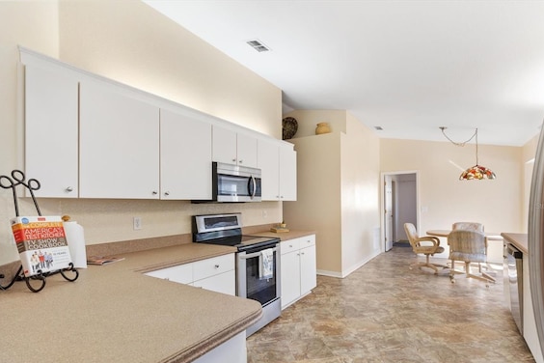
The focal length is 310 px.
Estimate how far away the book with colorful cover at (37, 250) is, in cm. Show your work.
Edges: (34, 216), (47, 272)
Real span: about 26.8 cm
Span in the image = sqrt((47 - 34)^2 + (272 - 216)^2) = 57 px
Distance from the camera = focal length * real span / span in the image = 310 * 26.8 / 57 = 145.8 cm
